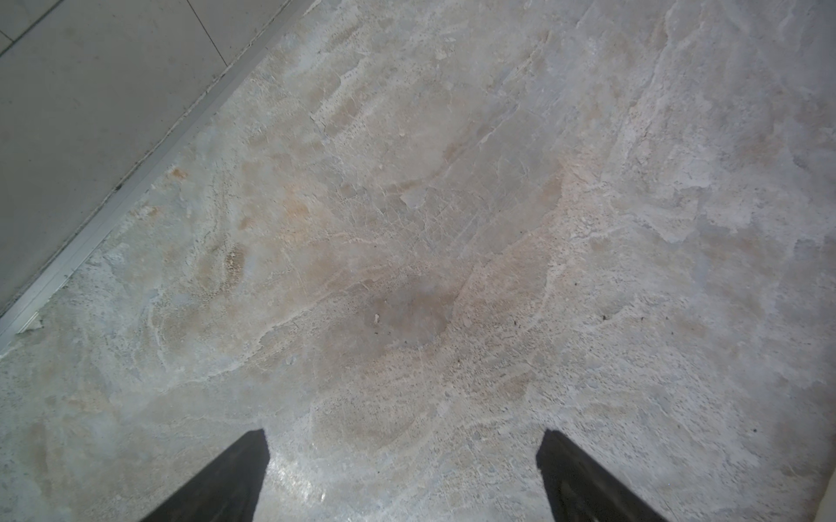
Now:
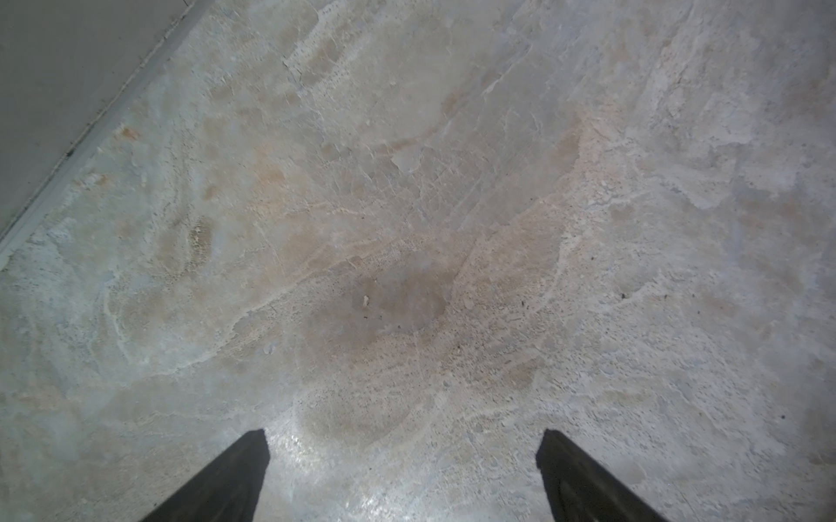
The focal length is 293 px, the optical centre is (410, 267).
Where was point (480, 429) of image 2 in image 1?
[478, 437]
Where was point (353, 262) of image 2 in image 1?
[366, 285]
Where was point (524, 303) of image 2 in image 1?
[516, 322]
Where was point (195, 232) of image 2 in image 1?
[230, 257]
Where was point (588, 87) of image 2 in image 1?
[567, 138]
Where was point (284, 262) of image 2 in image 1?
[306, 283]
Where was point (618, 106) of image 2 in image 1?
[593, 154]
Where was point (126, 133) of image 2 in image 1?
[176, 173]
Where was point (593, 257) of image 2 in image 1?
[576, 283]
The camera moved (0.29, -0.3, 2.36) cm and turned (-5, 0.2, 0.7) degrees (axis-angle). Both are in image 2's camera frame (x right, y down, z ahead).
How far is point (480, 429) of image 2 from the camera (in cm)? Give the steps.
Match in image 1: (478, 437)
Lens distortion: small, but non-square pixels can throw off triangulation
Depth ≈ 15.4 cm
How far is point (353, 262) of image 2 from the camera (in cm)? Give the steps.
Match in image 1: (366, 285)
Lens distortion: small
Without the rotation = (366, 285) rotated by (5, -0.2, -0.7) degrees = (365, 260)
Parallax in x = 365 - 353 = 12 px
Pixels from centre = 365 - 410 = -45 px
Depth = (focal length * move right - pixels from centre * move ahead) / parallax = (293 * 0.29 - (-45) * 2.36) / 12 = (84.97 - (-106.2)) / 12 = 191.17 / 12 = 15.9 cm
